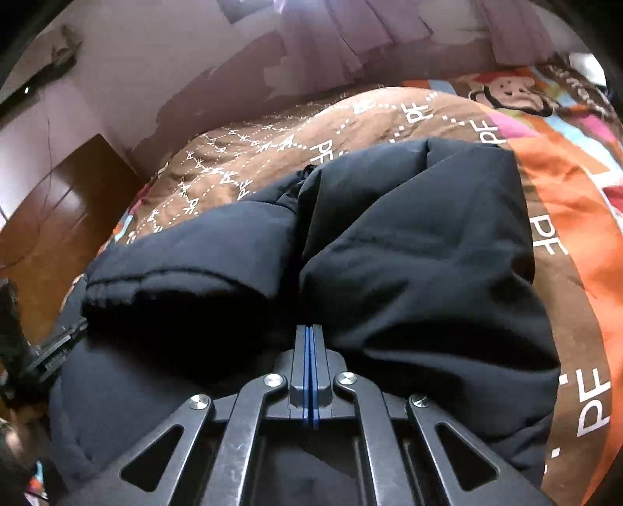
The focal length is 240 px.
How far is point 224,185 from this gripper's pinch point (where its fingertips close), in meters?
0.265

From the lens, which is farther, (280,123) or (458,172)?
(280,123)

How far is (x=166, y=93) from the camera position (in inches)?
27.18

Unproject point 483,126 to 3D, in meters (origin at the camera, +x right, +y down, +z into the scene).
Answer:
(0.141, -0.116, 0.127)

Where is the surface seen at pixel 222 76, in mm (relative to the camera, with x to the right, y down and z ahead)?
(-328, -750, 652)

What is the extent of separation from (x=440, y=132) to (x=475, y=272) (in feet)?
0.474

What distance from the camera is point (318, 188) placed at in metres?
0.131

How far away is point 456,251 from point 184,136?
46.59 inches

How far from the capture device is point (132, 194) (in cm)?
94.1

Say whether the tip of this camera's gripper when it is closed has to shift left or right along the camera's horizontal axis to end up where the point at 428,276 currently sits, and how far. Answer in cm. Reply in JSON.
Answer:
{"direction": "right", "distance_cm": 4.1}

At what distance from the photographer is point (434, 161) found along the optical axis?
0.320ft

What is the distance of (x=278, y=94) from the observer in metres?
0.712

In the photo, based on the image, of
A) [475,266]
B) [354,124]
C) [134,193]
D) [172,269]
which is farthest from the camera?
[134,193]

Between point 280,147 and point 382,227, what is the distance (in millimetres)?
225

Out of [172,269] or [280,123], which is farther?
[280,123]

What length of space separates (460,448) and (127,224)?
32.97 inches

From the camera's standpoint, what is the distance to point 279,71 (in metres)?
0.634

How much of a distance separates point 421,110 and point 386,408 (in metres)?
0.229

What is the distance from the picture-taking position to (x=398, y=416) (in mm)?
61

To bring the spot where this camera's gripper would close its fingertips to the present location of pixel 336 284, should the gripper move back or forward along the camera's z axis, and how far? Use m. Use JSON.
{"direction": "back", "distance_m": 0.028}

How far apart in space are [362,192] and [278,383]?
92mm

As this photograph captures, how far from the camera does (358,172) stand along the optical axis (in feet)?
0.377

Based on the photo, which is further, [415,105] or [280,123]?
[280,123]

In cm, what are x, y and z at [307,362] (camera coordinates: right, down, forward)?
(0.0, 3.6, 8.9)

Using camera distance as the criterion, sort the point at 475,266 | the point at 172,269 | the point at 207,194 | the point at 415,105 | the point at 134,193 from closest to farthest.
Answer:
the point at 475,266
the point at 172,269
the point at 415,105
the point at 207,194
the point at 134,193

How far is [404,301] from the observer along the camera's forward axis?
3.19 inches

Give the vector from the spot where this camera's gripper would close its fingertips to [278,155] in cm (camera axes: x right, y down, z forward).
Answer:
(-3.5, -17.1, 12.8)
